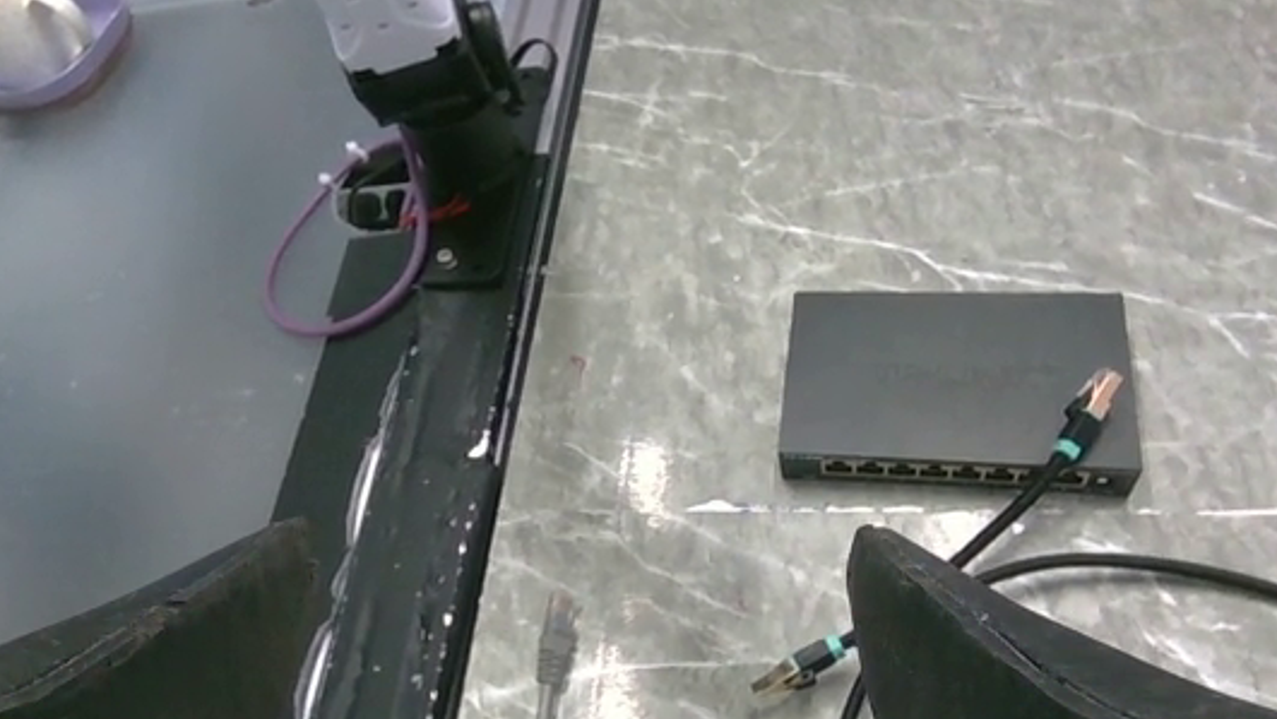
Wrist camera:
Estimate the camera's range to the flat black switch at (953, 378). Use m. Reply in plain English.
The estimated depth of the flat black switch at (953, 378) from the camera is 0.452 meters.
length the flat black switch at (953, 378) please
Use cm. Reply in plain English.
Measured end to end, the flat black switch at (953, 378) is approximately 15.9 centimeters.
